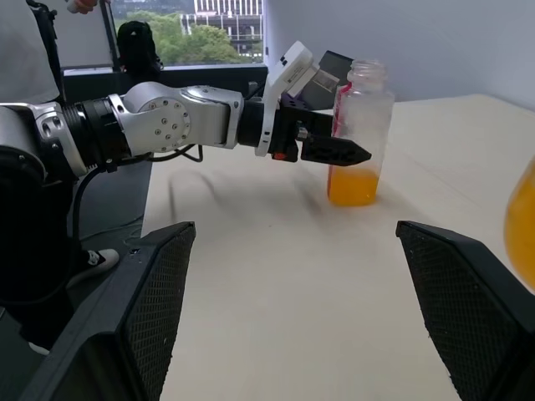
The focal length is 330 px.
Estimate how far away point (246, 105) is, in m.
0.347
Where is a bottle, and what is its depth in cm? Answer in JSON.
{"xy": [364, 104], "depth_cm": 32.0}
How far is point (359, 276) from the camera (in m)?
0.290
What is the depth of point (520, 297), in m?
0.062
